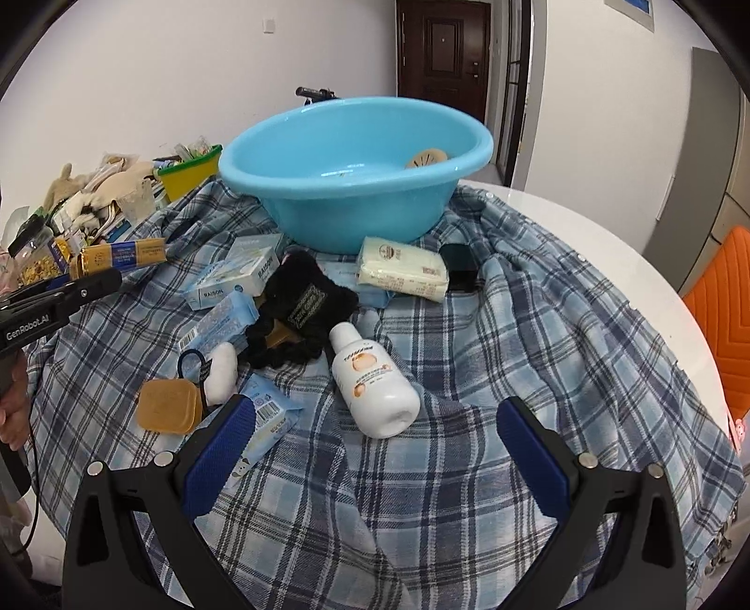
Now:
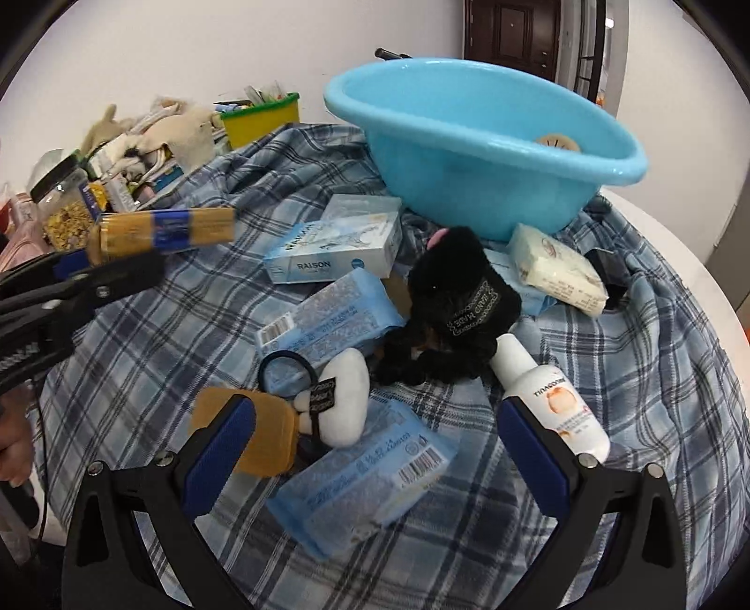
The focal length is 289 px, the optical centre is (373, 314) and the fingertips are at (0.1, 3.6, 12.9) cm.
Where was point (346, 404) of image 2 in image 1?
[214, 374]
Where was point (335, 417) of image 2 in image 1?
[208, 383]
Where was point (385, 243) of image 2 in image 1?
[253, 271]
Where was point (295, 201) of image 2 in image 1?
[210, 246]
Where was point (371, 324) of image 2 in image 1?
[237, 325]
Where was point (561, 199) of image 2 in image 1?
[412, 208]
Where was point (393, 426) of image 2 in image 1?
[249, 389]
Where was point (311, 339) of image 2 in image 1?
[205, 340]
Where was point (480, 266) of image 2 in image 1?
[311, 276]
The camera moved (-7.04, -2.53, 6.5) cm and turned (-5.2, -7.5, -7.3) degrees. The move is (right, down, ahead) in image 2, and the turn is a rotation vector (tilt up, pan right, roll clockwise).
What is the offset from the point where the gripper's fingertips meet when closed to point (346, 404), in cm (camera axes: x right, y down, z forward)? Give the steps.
Match in image 1: (214, 374)
Lens distortion: too large to triangulate
Estimated depth: about 11.2 cm
Right of the camera = (x - centre x) * depth / focal length = (346 - 373) * 11.2 / 289 = -1.0 cm
Down from the camera = (y - centre y) * depth / focal length = (404 - 314) * 11.2 / 289 = 3.5 cm
From the fingertips = (right, down, depth) - fingertips = (-1.0, 3.5, 11.2) - (0.1, 3.6, 12.9) = (-1.1, -0.1, -1.7) cm
Between the fingers? yes
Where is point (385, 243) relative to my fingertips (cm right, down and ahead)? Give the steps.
Match in image 1: (253, 271)
Lens distortion: too large to triangulate
Estimated depth: about 16.8 cm
Right of the camera = (x - centre x) * depth / focal length = (385 - 373) * 16.8 / 289 = 0.7 cm
Down from the camera = (y - centre y) * depth / focal length = (243 - 314) * 16.8 / 289 = -4.1 cm
From the fingertips = (right, down, depth) - fingertips = (0.7, -4.1, 16.8) - (0.1, 3.6, 12.9) = (0.6, -7.7, 3.9) cm
Between the fingers? no
